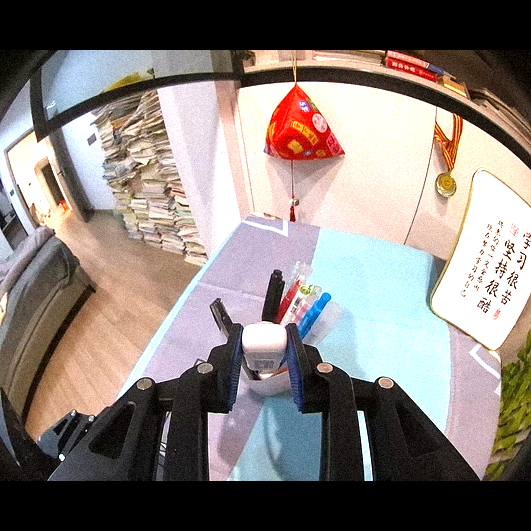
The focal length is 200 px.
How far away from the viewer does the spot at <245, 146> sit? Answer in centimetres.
52.2 cm
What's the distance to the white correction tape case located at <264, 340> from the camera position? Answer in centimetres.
10.5 cm
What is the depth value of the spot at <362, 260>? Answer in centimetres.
32.9 cm
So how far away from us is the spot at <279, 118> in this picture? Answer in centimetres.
32.9 cm
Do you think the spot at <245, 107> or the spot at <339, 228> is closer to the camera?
the spot at <245, 107>
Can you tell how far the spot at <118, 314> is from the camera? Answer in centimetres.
94.1 cm
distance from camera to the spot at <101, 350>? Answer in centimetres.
79.5 cm
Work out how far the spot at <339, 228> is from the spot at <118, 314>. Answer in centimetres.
118.0 cm
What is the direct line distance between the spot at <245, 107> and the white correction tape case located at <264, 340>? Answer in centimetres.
59.6 cm
